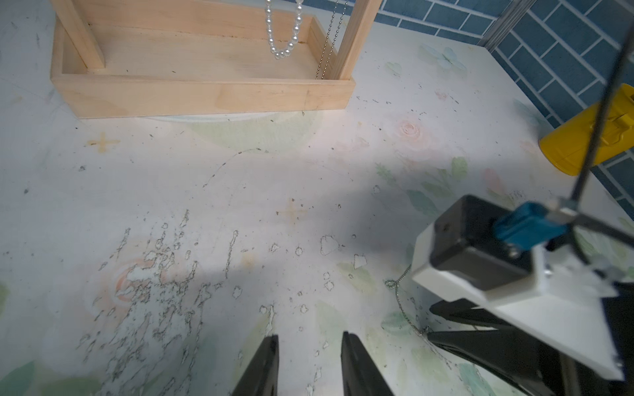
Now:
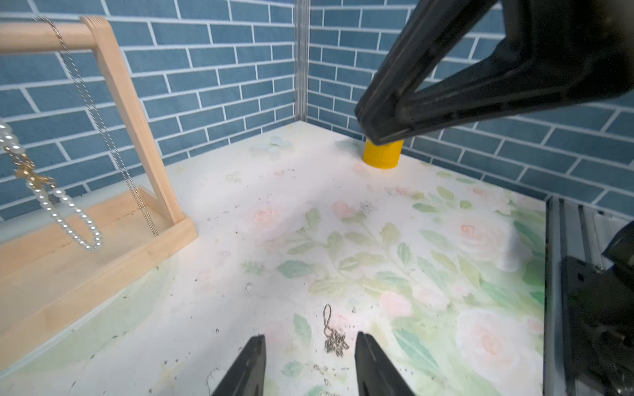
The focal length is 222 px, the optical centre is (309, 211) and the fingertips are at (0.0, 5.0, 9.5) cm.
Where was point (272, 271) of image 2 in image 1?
[402, 190]
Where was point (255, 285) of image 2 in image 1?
[383, 192]
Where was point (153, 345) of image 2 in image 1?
[286, 178]
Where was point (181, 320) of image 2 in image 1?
[312, 175]
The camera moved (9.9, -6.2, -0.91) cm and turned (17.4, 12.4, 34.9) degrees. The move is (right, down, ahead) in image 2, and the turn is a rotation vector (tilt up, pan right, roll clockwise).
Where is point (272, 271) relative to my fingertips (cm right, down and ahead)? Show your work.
In image 1: (402, 190)
Lens distortion: small
Corrected for the turn = (402, 190) rotated by (-17.4, -12.4, -34.9) degrees = (344, 221)
Disparity in x = 344 - 272 = 72 px
Pixels from centre = 344 - 309 = 35 px
Depth = (focal length × move right - pixels from centre × move ahead) / disparity = (222 × 9.9 - 35 × (-0.91)) / 72 = (2197.8 - (-31.85)) / 72 = 2229.65 / 72 = 31.0 cm
Right of the camera ≈ -5.1 cm
Down from the camera ≈ 7.7 cm
Offset = (right, down, depth) - fingertips = (-5.1, 7.7, 31.0) - (0.0, 5.0, 9.5) = (-5.1, 2.7, 21.5) cm
Between the fingers? no
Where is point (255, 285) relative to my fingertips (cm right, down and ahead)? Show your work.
In image 1: (383, 192)
Lens distortion: small
Corrected for the turn = (383, 192) rotated by (-17.4, -12.4, -34.9) degrees = (332, 232)
Disparity in x = 332 - 255 = 77 px
Pixels from centre = 332 - 309 = 23 px
Depth = (focal length × move right - pixels from centre × move ahead) / disparity = (222 × 9.9 - 23 × (-0.91)) / 77 = (2197.8 - (-20.93)) / 77 = 2218.73 / 77 = 28.8 cm
Right of the camera ≈ -7.0 cm
Down from the camera ≈ 8.9 cm
Offset = (right, down, depth) - fingertips = (-7.0, 8.9, 28.8) - (0.0, 5.0, 9.5) = (-7.0, 3.9, 19.3) cm
Between the fingers? no
